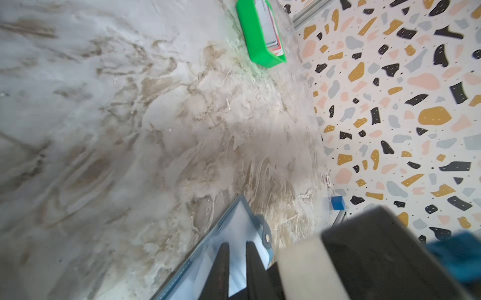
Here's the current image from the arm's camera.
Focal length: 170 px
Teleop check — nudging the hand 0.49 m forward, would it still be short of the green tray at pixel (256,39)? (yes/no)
no

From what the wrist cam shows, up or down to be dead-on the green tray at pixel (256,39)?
The answer is up.

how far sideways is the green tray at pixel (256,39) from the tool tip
Close to 0.035 m right.

